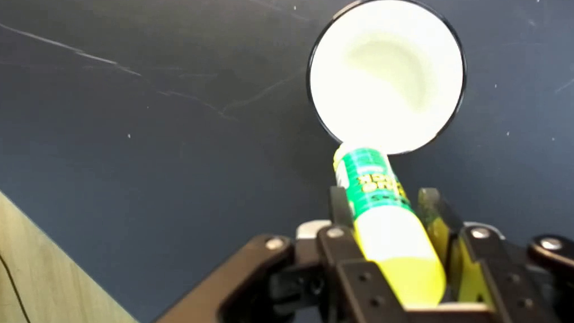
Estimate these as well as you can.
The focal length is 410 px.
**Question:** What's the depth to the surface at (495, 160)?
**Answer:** 0.322 metres

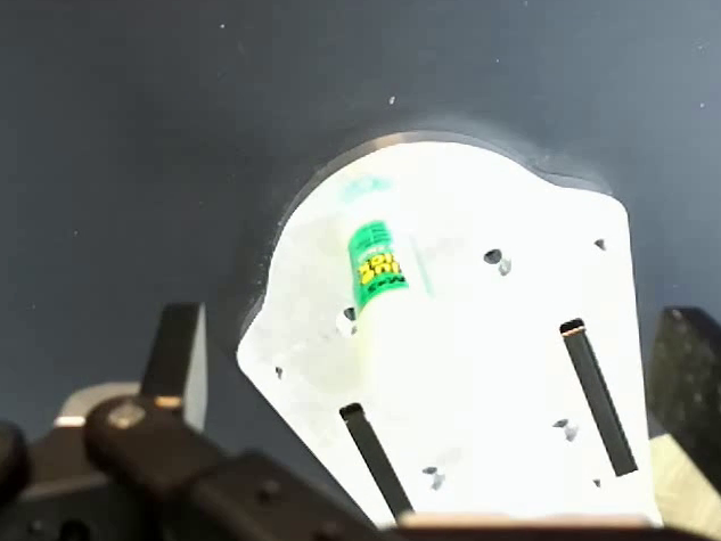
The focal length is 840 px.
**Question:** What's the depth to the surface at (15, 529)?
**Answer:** 0.105 metres

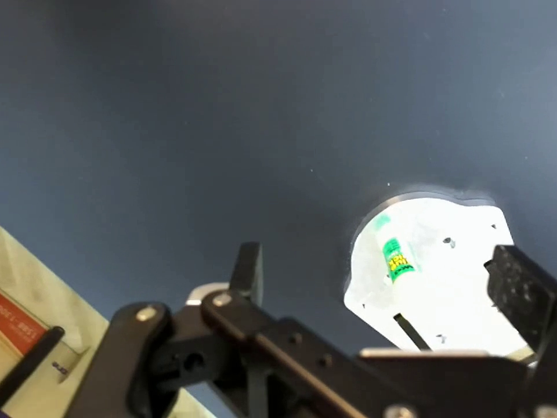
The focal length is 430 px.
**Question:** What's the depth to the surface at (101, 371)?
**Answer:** 0.089 metres

